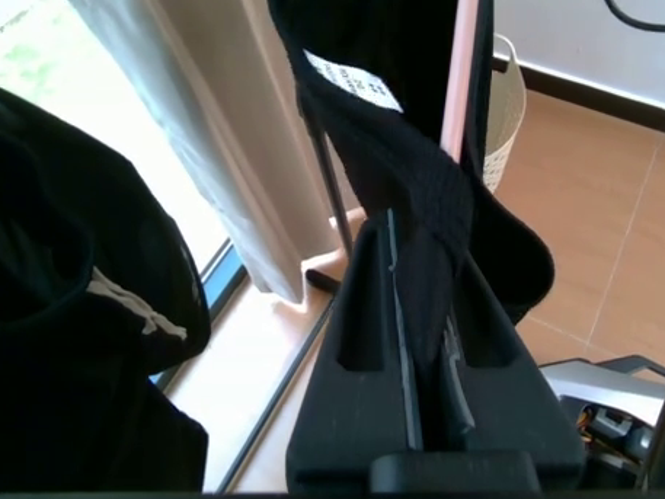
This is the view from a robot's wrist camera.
which farther the spot at [249, 124] vs the spot at [98, 361] = the spot at [249, 124]
greater camera distance (the spot at [297, 169], the spot at [571, 92]) = the spot at [571, 92]
point-to-point distance the spot at [571, 92]–the spot at [533, 40] = 9 in
distance the spot at [54, 463] to the spot at [98, 361] = 3 in
farther of the spot at [533, 40] and the spot at [54, 463] = the spot at [533, 40]
camera depth of the spot at [526, 192] = 57 in
